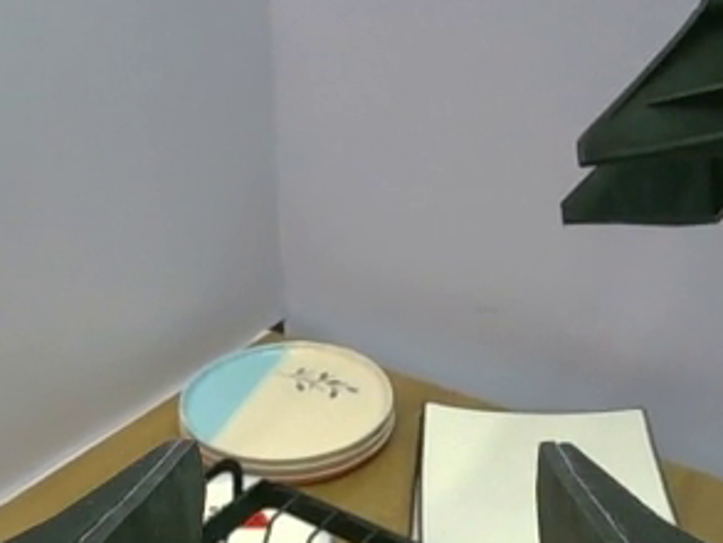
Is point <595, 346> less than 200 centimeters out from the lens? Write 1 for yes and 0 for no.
1

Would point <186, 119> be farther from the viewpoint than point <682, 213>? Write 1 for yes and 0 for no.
1

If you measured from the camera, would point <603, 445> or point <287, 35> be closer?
Point <603, 445> is in front.

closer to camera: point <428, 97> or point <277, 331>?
Point <428, 97> is the nearer one.

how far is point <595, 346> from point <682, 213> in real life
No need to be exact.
50 centimeters

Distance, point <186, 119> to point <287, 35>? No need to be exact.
The distance is about 15 centimeters.

